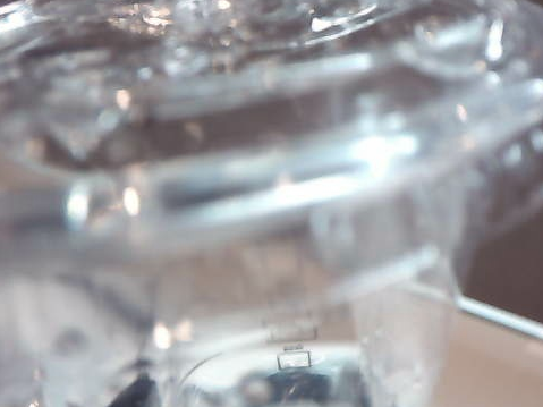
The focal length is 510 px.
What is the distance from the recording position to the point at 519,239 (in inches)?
12.53

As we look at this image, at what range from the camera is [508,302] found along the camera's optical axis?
34.8cm

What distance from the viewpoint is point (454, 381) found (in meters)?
0.340

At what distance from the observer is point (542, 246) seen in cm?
31.1

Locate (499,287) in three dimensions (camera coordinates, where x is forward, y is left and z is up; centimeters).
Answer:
(34.6, -15.7, -5.8)

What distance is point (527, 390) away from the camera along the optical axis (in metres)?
0.328

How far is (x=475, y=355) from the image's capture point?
0.357 m

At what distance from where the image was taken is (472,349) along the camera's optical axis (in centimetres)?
36.1

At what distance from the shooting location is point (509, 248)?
0.326m

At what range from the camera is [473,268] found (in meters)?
0.352
